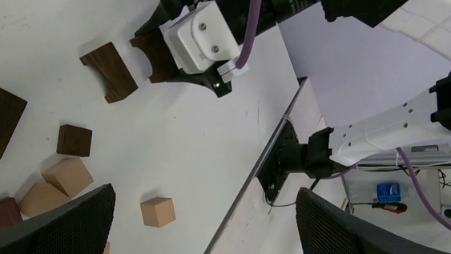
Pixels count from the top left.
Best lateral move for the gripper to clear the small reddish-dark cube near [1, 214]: right.
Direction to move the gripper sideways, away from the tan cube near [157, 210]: right.
